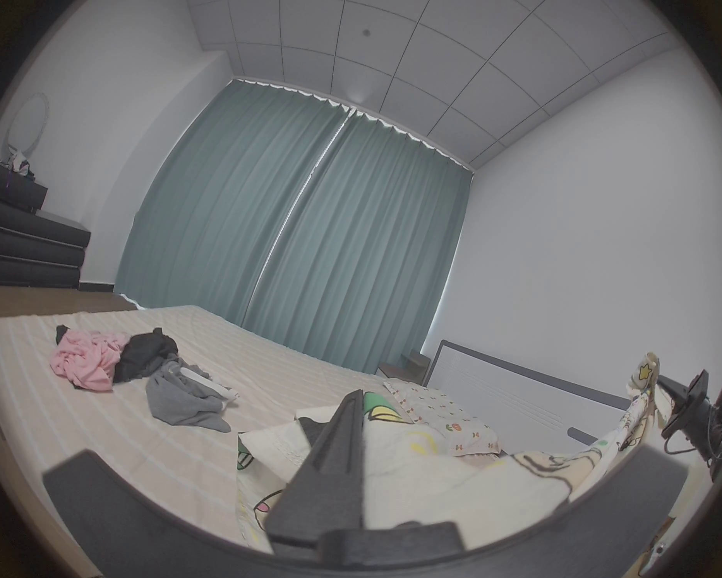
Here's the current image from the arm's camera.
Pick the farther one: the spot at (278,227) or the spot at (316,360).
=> spot at (278,227)
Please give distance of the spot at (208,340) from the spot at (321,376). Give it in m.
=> 0.65
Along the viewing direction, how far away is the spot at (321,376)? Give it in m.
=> 1.10
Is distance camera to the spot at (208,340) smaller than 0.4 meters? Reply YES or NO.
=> NO
